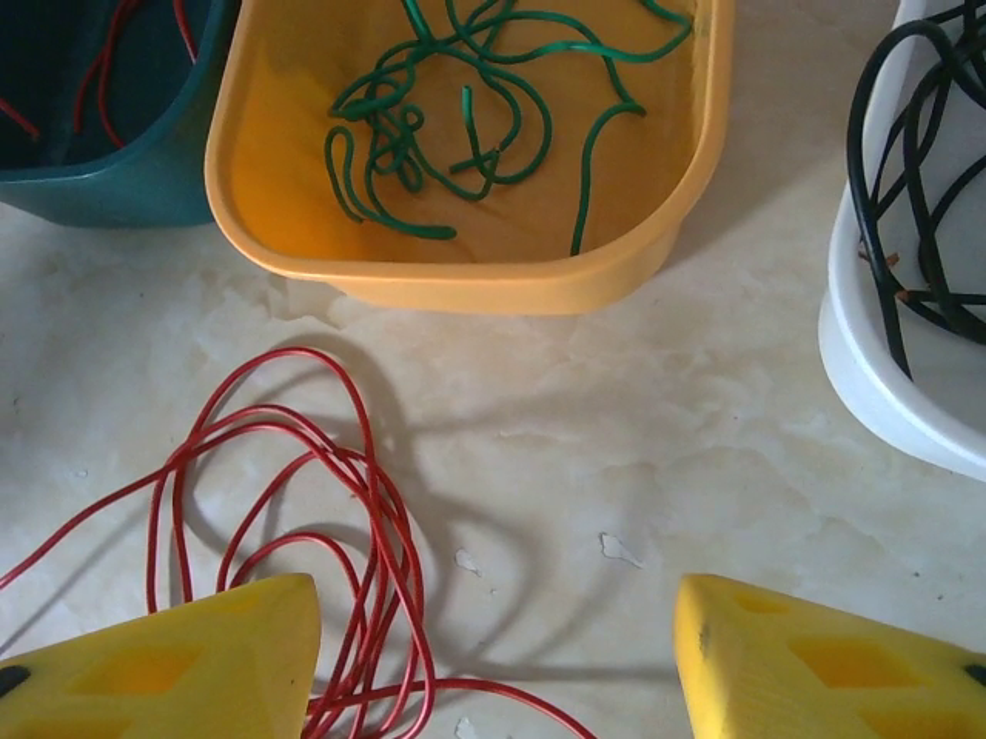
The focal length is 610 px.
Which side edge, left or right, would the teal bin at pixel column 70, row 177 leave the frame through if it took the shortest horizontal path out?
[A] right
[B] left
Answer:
[B] left
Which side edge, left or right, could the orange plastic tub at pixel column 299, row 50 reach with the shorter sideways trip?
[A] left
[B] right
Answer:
[A] left
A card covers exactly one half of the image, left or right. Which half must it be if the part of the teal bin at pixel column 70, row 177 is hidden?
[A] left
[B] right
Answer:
[A] left
